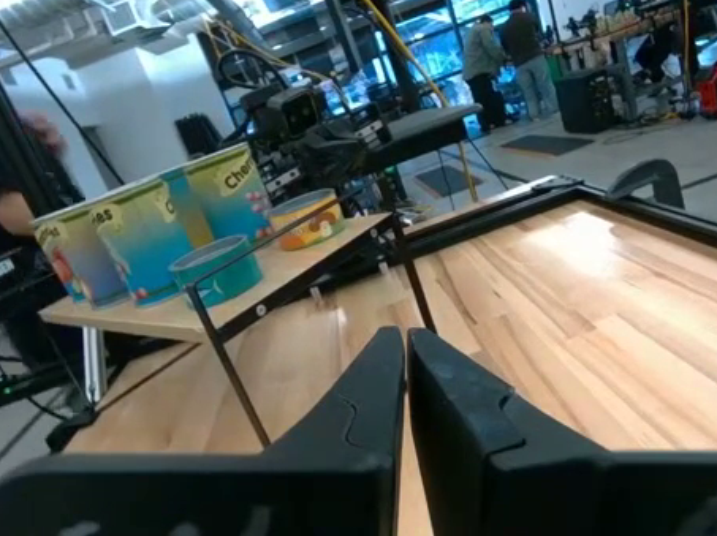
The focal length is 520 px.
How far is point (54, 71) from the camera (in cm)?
510.1
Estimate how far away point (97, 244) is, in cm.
47.0
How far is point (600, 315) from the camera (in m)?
0.460
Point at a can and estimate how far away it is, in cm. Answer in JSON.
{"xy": [225, 181], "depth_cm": 47.4}
